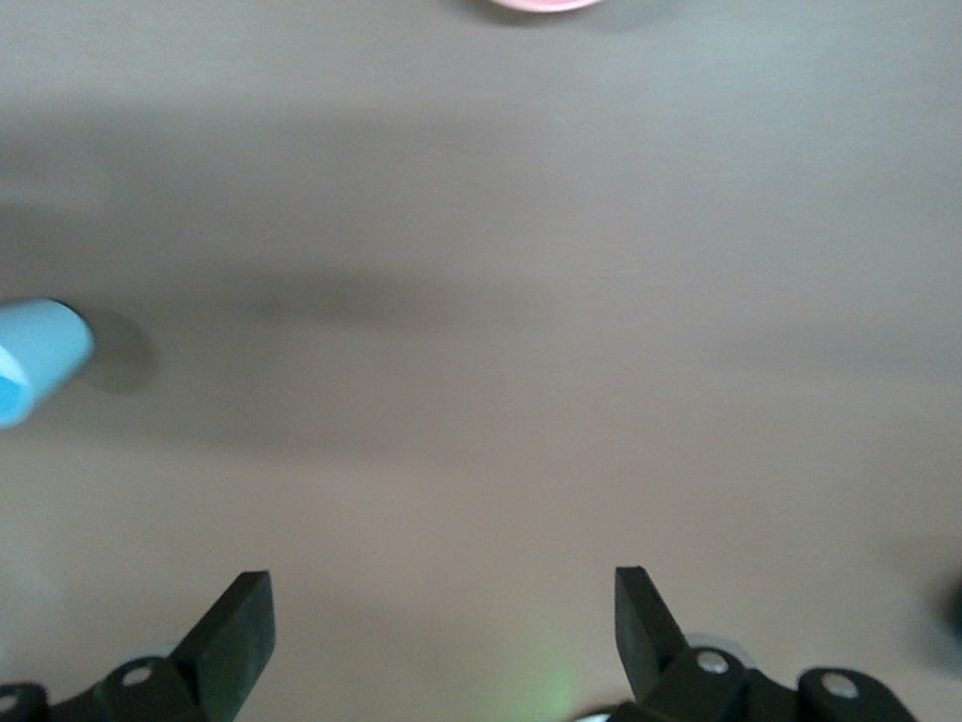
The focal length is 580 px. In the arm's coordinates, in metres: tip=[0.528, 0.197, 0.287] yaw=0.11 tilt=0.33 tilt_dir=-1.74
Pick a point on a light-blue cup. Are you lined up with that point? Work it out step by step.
Light-blue cup: pixel (45, 339)
Where the gripper would land: (503, 273)
Error right in the image ≈ -0.336 m
Error up in the image ≈ -0.038 m
Image right, in the arm's axes = (cos(yaw), sin(yaw)) = (cos(0.11), sin(0.11)) = (0.994, 0.110)
Image up, in the arm's axes = (-sin(yaw), cos(yaw)) = (-0.110, 0.994)
Move = error right * image right + error up * image up = -0.336 * (0.994, 0.110) + (-0.038) * (-0.110, 0.994) = (-0.330, -0.075) m
New position = tip + move = (0.528, 0.197) + (-0.330, -0.075) = (0.198, 0.122) m
Length of the move = sqrt((-0.330)^2 + (-0.075)^2) = 0.338 m
Lined up (within 0.02 m)? 0.338 >= 0.02, so no
